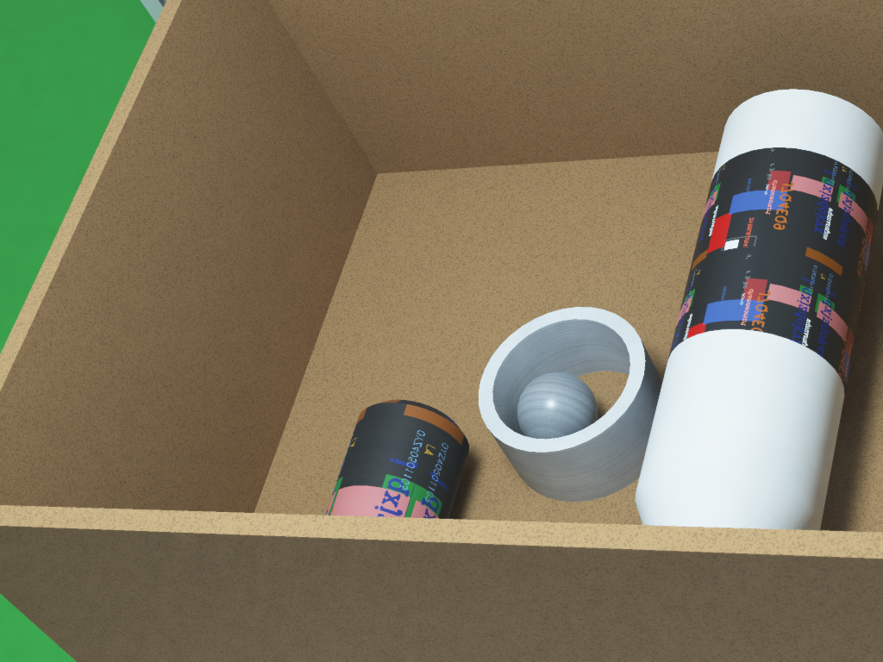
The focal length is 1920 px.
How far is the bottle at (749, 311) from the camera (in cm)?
94.4
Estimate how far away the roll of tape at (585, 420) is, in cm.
103.5
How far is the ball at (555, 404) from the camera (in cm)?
100.9
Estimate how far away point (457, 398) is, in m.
1.080
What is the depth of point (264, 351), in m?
1.101
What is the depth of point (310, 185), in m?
1.150
